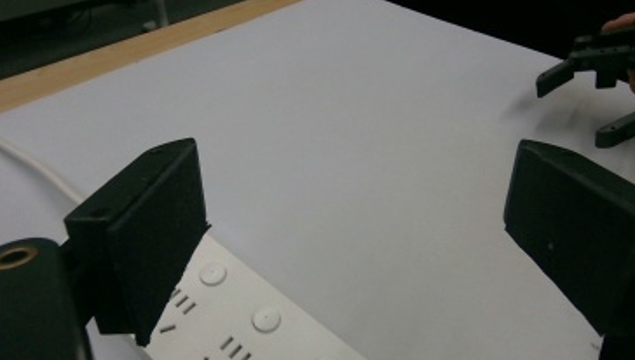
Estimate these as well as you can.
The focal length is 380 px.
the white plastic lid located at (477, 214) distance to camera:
not in view
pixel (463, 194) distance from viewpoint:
325 mm
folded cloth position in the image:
no folded cloth in this image
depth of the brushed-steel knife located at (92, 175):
not in view
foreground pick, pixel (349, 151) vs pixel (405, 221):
pixel (405, 221)
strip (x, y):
(255, 334)
